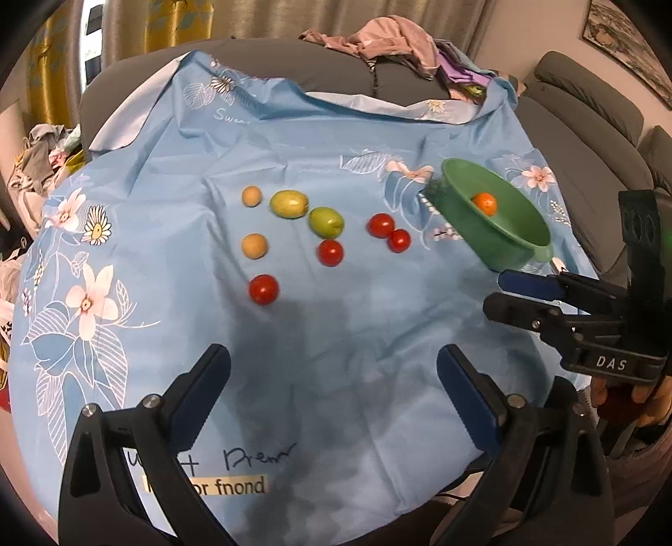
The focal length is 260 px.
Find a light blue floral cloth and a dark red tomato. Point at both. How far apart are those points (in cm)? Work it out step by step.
Light blue floral cloth: at (334, 429), depth ≈ 15.6 cm
Dark red tomato: at (264, 289), depth ≈ 21.6 cm
Gap across the image ≈ 11.3 cm
Depth gap = 21.6 − 15.6 = 6.0 cm
Total distance = √(gap across the image² + depth gap²) = √(11.3² + 6.0²) = 12.8 cm
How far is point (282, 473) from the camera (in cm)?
12.6
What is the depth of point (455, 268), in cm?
28.5
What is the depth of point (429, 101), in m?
0.56
